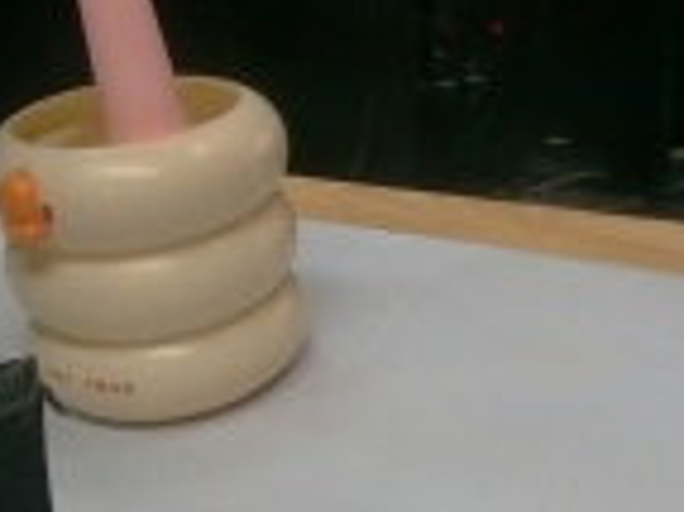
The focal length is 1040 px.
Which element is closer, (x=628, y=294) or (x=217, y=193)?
(x=217, y=193)

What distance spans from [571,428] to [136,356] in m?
0.144

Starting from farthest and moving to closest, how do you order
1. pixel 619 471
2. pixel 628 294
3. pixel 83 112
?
pixel 628 294
pixel 83 112
pixel 619 471

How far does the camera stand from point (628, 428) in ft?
1.078

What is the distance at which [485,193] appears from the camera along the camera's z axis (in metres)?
2.117

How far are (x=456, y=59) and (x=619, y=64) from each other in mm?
312

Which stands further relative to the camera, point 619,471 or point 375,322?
point 375,322

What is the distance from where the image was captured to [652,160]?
1.778 metres

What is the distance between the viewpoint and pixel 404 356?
38.5 cm

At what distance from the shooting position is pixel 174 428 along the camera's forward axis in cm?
35.5

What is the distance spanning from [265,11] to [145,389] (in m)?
1.454

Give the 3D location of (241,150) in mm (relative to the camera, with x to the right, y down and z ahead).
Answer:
(-32, -33, 336)

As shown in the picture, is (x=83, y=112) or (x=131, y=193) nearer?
(x=131, y=193)

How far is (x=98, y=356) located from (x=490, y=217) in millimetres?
262

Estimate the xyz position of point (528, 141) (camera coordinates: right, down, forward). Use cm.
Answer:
(40.0, -24.1, 225.5)

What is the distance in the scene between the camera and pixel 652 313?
39.7 centimetres

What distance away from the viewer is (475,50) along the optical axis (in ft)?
6.782

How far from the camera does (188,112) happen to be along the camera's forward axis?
15.21 inches

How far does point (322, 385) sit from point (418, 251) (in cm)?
11.7

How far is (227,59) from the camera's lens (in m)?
1.778

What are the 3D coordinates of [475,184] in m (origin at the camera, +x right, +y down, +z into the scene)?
(0.267, -0.138, 2.085)

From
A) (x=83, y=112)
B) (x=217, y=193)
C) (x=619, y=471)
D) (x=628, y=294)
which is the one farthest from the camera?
(x=628, y=294)

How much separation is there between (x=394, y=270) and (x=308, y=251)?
0.155ft
